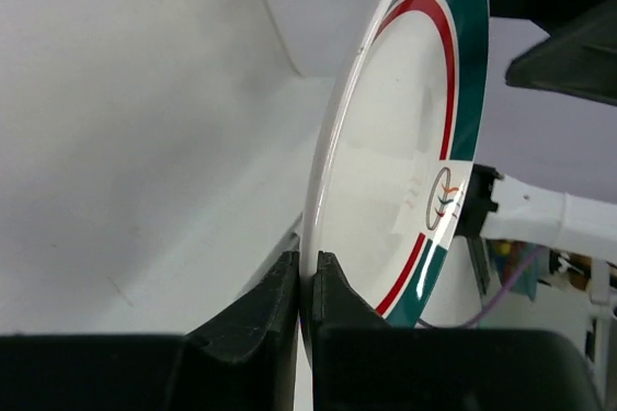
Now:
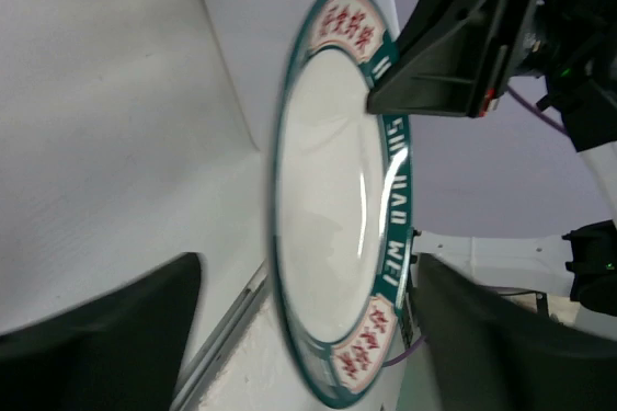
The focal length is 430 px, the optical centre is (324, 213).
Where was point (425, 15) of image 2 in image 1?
moved
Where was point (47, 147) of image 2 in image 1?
[25, 71]
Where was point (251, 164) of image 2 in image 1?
[291, 92]
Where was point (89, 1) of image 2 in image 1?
out of view
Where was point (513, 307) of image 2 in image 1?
on the gripper
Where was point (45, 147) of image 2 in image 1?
[22, 71]
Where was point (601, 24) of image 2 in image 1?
moved
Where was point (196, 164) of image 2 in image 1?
[221, 92]
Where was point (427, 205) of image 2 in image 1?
[508, 137]
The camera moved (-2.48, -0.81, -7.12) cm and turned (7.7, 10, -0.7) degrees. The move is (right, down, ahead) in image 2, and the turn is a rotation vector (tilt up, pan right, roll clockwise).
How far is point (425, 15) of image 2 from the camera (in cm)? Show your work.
In image 1: it moved, so can't triangulate
Depth by eye ≈ 26.6 cm
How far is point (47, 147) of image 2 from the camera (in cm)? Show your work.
In image 1: (25, 71)
Lens distortion: small
Without the rotation = (25, 71) rotated by (-7.7, -10, 0.7) degrees = (-86, 112)
Shift in x = -86 - 47 = -133 px
Pixels from centre = -86 - 324 = -410 px
Depth = (focal length × move right - pixels from centre × move ahead) / shift = (430 × (-2.48) - (-410) × (-7.12)) / (-133) = (-1066.4 - 2919.2) / (-133) = -3985.6 / (-133) = 30.0 cm
